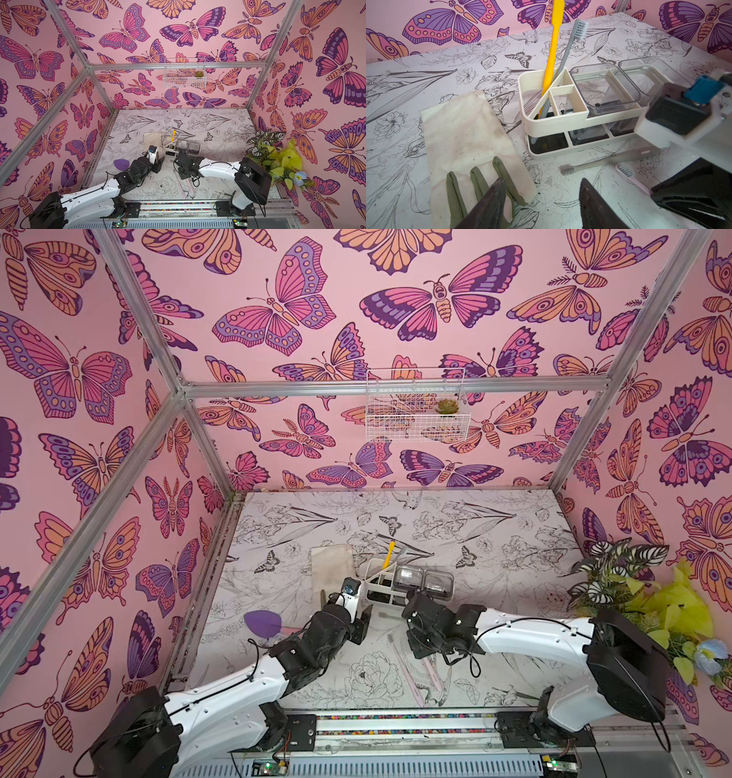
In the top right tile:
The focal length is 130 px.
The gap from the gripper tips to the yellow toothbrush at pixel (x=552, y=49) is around 5.5 in.
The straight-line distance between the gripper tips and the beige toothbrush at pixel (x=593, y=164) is 5.9 in.
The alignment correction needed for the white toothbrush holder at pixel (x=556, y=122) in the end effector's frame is 0.6 in right and 0.6 in up.
